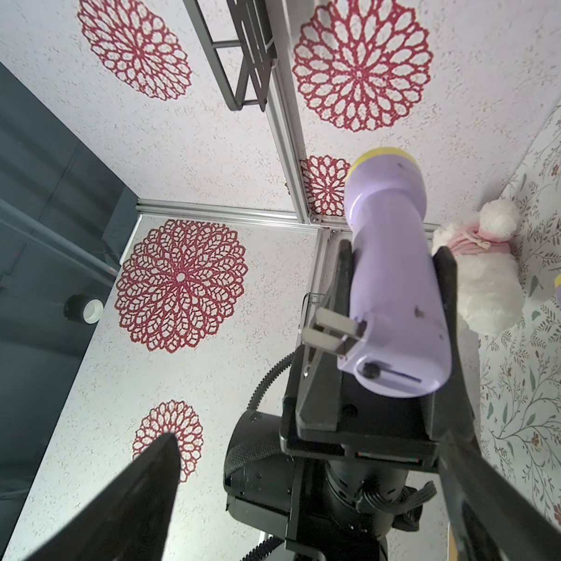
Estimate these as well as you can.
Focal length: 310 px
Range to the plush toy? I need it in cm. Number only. 37.7
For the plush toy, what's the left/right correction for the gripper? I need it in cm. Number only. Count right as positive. 21.4
